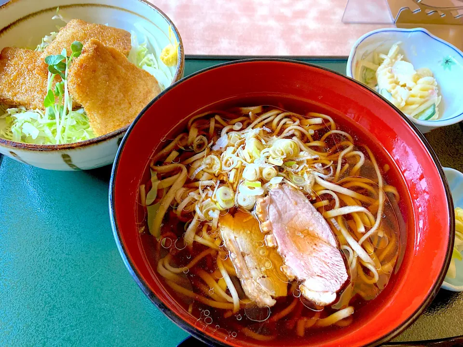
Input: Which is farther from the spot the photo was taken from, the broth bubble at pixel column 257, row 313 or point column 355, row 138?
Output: Point column 355, row 138
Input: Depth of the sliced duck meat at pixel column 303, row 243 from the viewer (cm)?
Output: 23.5 centimetres
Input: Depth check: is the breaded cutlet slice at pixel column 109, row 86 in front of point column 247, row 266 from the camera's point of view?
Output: No
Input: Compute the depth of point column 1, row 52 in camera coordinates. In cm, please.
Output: 28.9 centimetres
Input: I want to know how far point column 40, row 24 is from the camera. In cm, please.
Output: 31.2 centimetres
